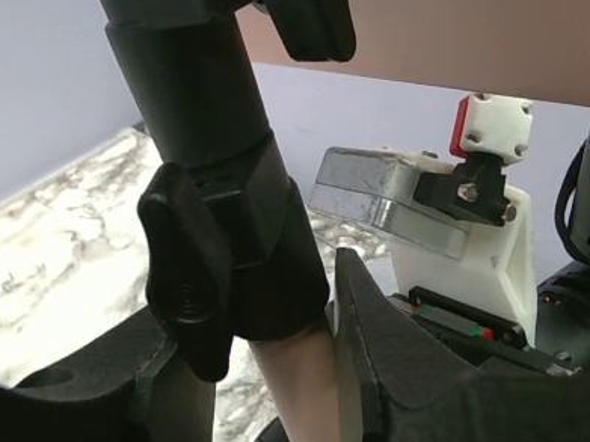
Report the depth value at point (242, 222). A rough figure will do.
11 cm

Give the depth of point (433, 183) relative to the camera. A rough figure will do.
17 cm

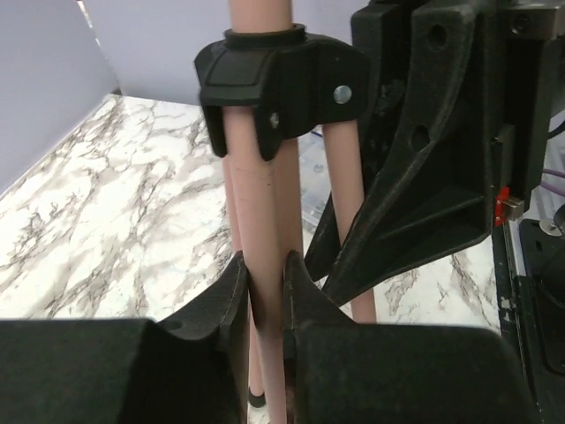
Report the depth value at point (216, 275). A rough figure will do.
43 cm

Give the depth of point (350, 195) relative to the camera. A rough figure will do.
14 cm

